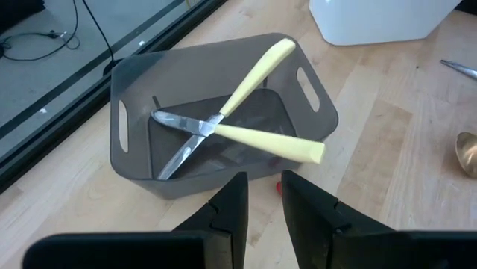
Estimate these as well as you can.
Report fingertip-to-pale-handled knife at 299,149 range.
10.1 cm

